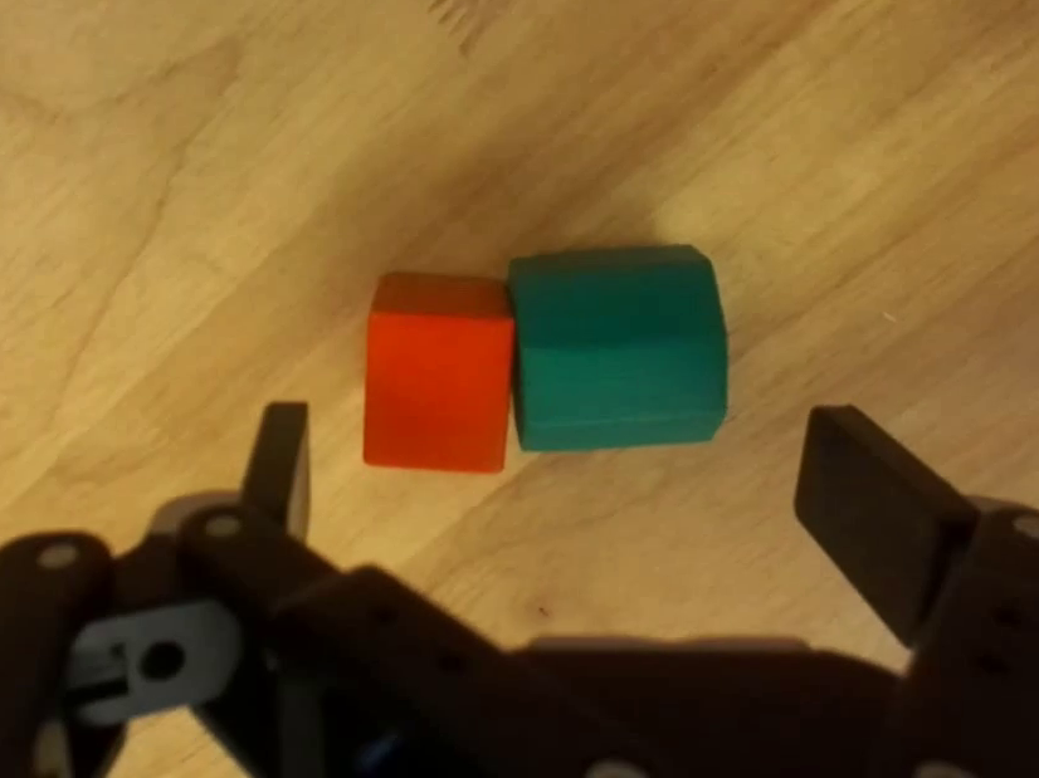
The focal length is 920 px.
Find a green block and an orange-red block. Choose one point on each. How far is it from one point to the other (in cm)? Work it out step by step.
Green block: pixel (618, 358), depth ≈ 16.9 cm
Orange-red block: pixel (437, 392), depth ≈ 17.6 cm
Offset in the image plane ≈ 3.3 cm
Depth offset = 17.6 - 16.9 = 0.7 cm
Distance = √(offset in the image plane² + depth offset²) = √(3.3² + 0.7²) = 3.4 cm
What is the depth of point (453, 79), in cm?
19.2
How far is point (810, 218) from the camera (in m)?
0.20
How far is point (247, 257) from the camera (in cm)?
20.7
